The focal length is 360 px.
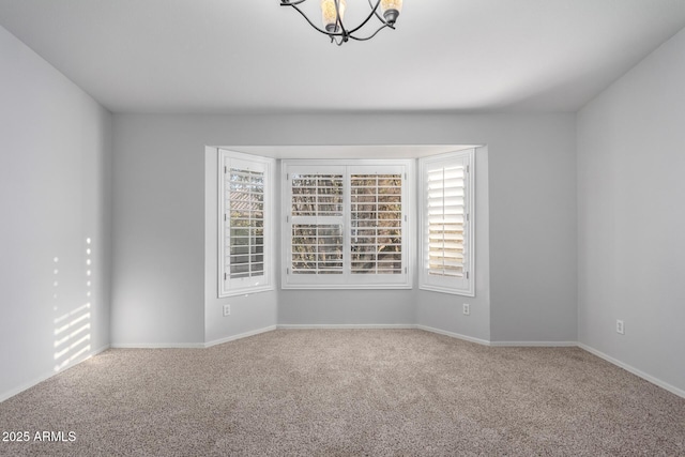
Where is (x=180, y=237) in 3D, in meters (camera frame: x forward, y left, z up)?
(3.70, 1.68, -0.09)

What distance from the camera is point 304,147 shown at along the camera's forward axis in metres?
3.85

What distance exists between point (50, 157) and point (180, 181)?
1.07m

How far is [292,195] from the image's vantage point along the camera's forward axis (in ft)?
14.3

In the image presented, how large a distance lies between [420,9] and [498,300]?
2.84 m

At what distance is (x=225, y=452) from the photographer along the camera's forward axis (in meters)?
1.91

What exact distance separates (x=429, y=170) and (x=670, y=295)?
242cm

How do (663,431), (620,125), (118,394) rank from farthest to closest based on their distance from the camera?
(620,125), (118,394), (663,431)

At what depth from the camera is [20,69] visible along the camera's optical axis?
256cm

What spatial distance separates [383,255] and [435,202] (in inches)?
34.5

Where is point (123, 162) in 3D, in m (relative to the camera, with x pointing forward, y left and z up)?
(3.69, 2.26, 0.69)

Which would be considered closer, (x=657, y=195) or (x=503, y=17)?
(x=503, y=17)

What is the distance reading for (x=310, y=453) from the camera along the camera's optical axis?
190 cm

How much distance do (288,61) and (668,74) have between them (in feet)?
9.30

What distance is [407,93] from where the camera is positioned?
3303 mm

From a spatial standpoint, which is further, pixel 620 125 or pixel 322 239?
pixel 322 239

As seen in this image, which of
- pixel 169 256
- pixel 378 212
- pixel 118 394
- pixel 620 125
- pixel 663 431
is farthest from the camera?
pixel 378 212

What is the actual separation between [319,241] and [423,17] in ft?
8.83

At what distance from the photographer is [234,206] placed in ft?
13.1

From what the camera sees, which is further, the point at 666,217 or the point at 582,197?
the point at 582,197

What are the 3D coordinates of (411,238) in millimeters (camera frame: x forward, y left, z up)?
(4367, -845, -118)

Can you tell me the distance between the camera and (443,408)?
236 cm

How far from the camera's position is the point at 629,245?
3.02m
